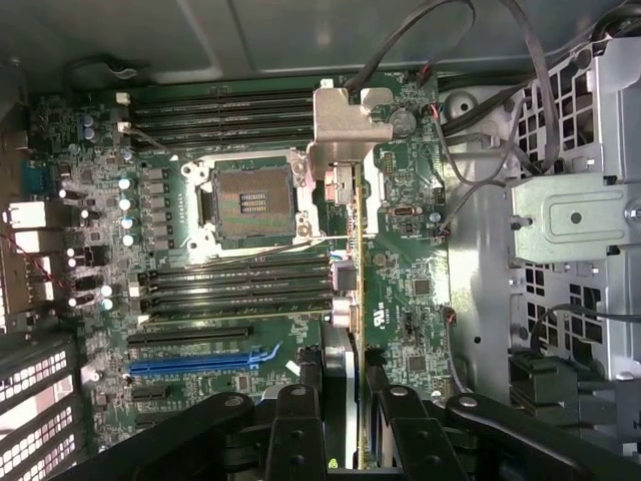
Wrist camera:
**What width must the gripper clear to close on the processor socket at [245, 199]? [millimetres]**
60

**Guess how far the processor socket at [245, 199] is from the lens. [millimetres]**
291

